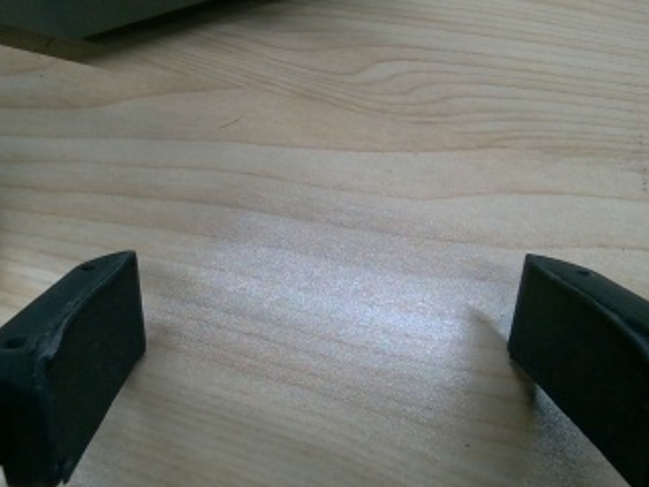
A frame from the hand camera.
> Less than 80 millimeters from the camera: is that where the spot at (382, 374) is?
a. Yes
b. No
b
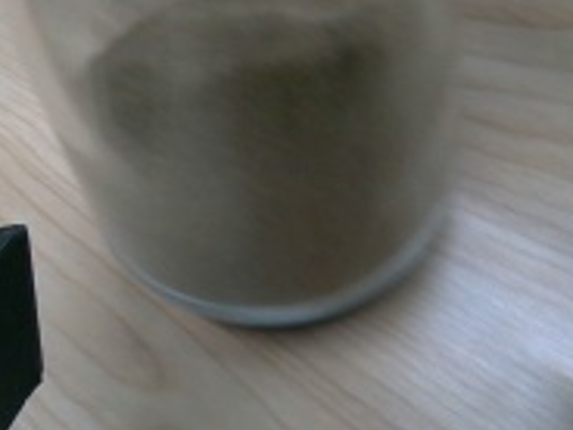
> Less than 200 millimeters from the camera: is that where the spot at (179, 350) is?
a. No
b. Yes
b
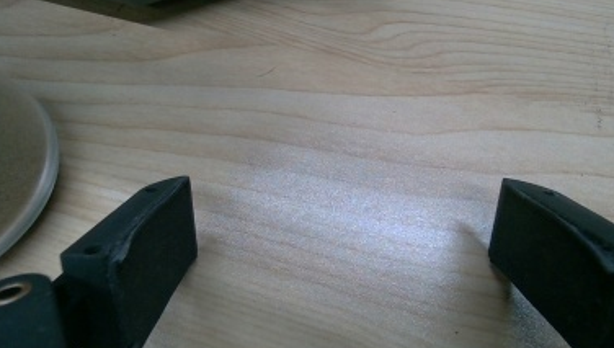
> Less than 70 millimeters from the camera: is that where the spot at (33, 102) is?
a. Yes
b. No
b
